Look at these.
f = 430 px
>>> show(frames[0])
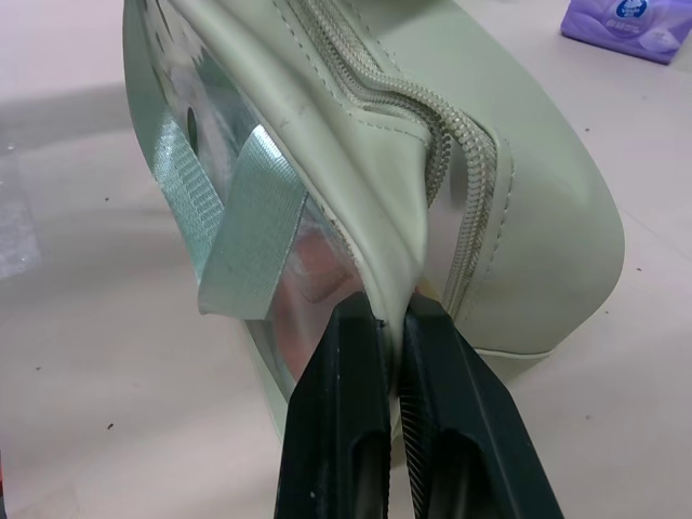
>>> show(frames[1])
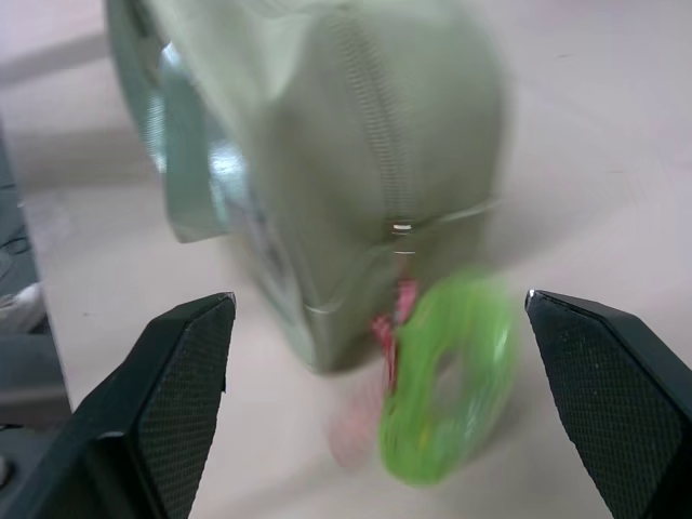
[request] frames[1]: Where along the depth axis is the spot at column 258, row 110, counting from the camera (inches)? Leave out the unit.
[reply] 4.4
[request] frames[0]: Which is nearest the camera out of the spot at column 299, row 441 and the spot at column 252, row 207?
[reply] spot at column 299, row 441
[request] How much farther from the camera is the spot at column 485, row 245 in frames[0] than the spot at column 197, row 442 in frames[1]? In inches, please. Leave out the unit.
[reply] 1.0
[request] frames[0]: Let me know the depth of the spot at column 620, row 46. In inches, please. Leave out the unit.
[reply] 19.6
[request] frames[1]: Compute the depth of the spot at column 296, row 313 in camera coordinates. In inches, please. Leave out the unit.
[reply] 6.4
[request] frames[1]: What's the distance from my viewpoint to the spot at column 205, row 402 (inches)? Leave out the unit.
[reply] 3.1
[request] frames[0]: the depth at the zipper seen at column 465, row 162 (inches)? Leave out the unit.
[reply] 3.7
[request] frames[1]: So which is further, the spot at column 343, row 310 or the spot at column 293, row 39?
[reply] spot at column 343, row 310
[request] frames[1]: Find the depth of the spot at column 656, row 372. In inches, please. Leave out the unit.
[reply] 2.5
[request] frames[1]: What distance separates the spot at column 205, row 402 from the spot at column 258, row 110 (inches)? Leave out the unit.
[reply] 2.9
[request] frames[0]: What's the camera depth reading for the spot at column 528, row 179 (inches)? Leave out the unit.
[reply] 3.8
